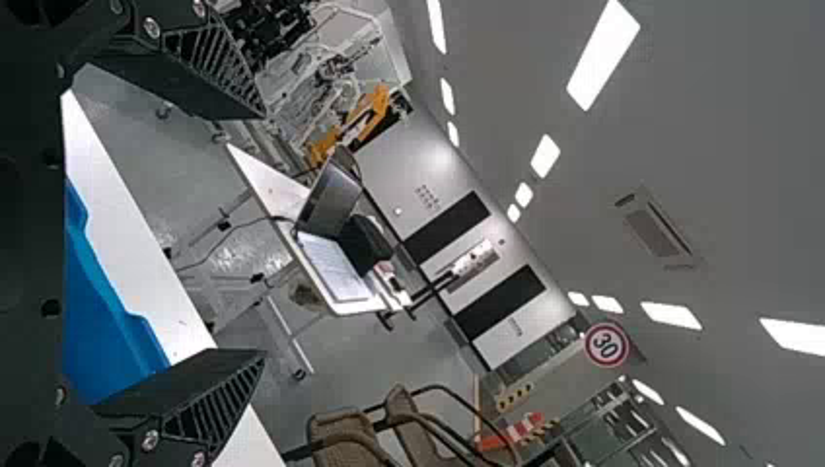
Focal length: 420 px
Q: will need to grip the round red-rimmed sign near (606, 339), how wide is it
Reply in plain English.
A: Maybe 1.5 ft.
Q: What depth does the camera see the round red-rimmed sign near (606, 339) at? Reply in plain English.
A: Around 14.9 ft.
